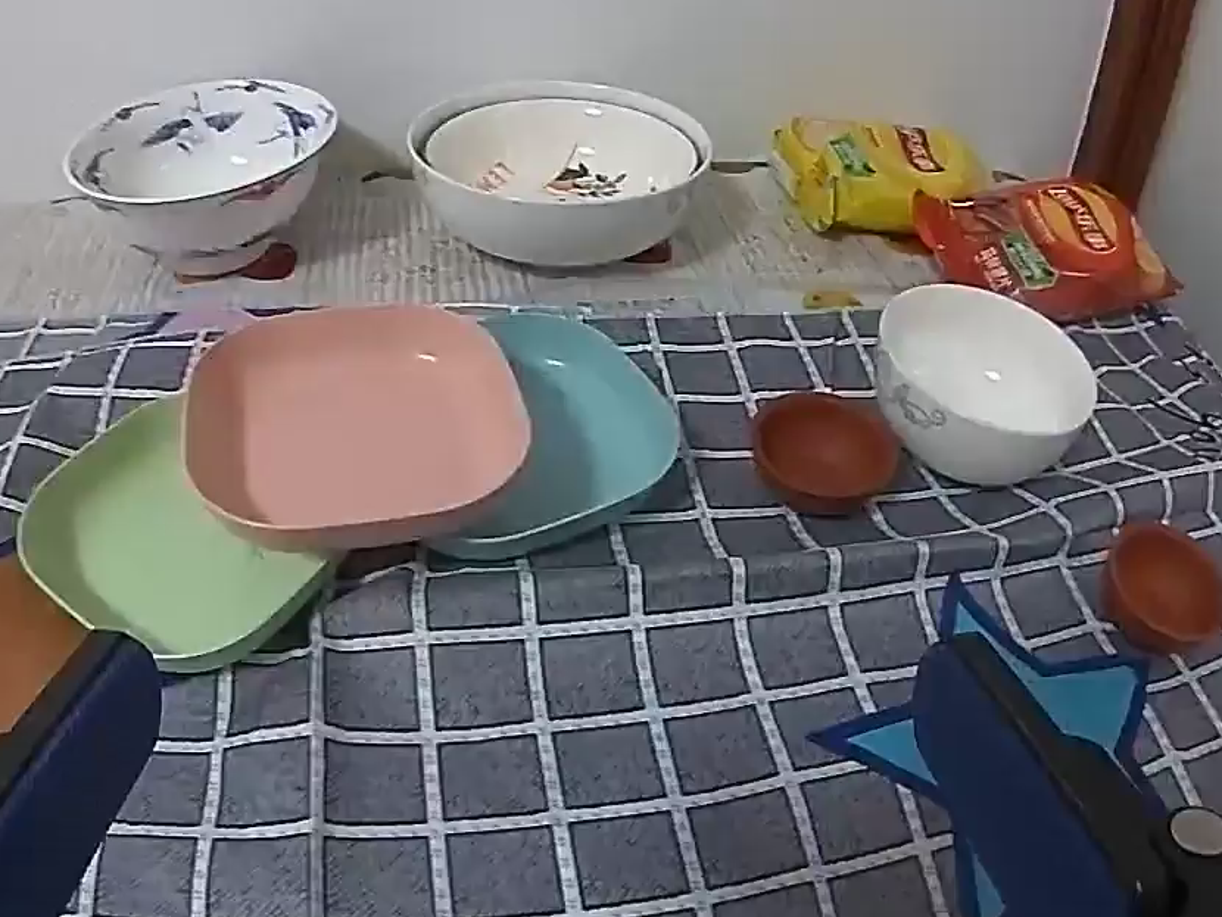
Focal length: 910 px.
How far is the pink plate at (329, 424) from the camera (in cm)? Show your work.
True span ≈ 14.7 cm
Edges: (185, 441), (527, 412)
Span in the image = √((527 − 185)² + (441 − 412)²) = 343 px
Depth = focal length × true span ÷ span in the image = 910 × 14.7 ÷ 343 = 39.0 cm
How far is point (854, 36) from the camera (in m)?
0.67
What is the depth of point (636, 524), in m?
0.41
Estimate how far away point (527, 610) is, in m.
0.35
